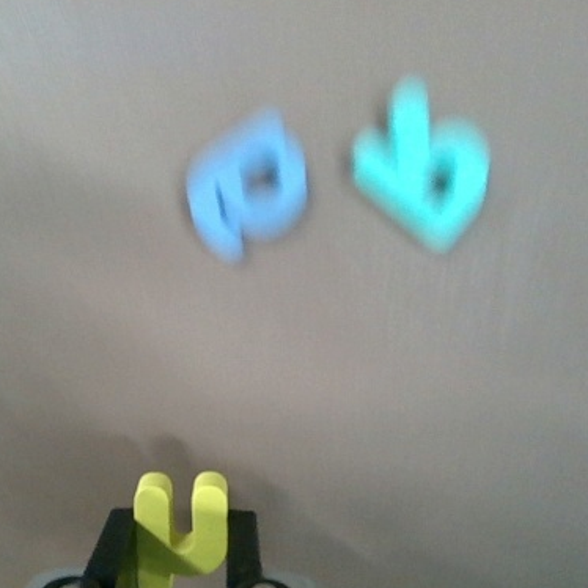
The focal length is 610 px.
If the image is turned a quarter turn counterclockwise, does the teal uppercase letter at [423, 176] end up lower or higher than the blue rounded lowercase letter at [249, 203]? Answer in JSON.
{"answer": "higher"}
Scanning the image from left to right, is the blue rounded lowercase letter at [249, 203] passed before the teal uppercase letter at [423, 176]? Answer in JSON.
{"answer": "yes"}
